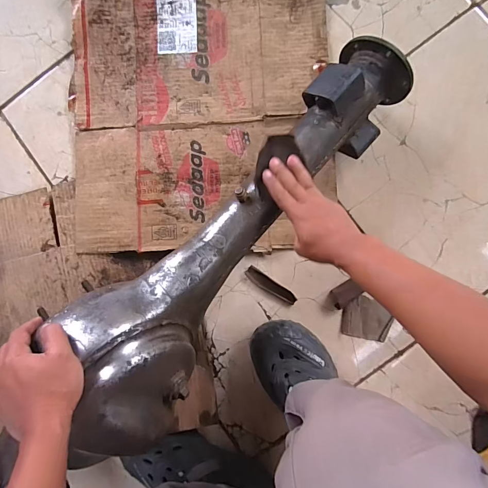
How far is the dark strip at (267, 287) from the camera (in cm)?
62.2
